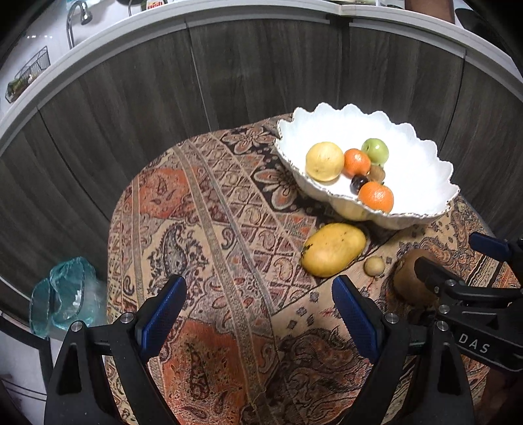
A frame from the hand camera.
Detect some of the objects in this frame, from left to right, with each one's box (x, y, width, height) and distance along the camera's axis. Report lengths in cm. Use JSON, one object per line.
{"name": "white scalloped bowl", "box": [275, 103, 185, 127], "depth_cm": 23.1}
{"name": "yellow round fruit", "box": [300, 223, 66, 55], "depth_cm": 17.9}
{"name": "yellow round fruit", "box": [305, 142, 40, 40], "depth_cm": 23.8}
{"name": "green apple", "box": [361, 138, 28, 28], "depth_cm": 25.9}
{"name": "round brown fruit", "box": [364, 256, 21, 21], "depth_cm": 17.9}
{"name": "round brown fruit", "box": [367, 164, 18, 19], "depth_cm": 25.3}
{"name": "round brown fruit", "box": [393, 249, 45, 58], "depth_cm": 15.2}

